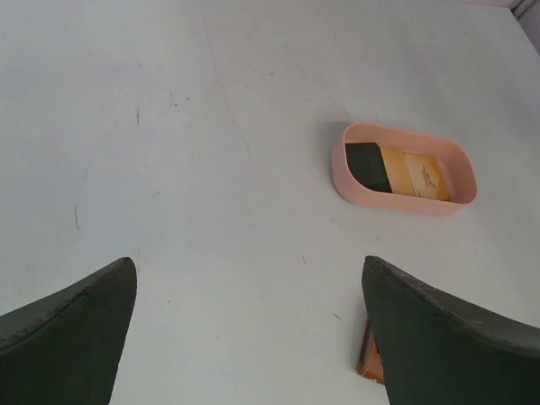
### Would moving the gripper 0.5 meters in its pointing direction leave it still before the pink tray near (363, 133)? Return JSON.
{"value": false}

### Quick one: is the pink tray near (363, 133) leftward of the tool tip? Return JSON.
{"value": false}

